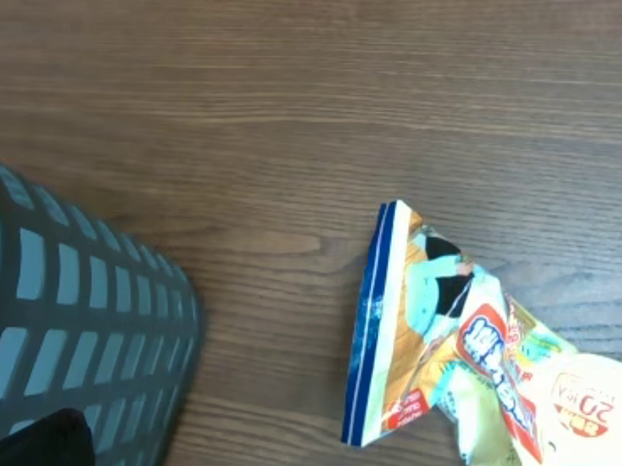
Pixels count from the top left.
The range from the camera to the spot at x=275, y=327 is 39.5 cm.
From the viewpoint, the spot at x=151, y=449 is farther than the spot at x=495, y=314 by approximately 7.1 cm.
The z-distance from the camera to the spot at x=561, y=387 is 30.5 cm.
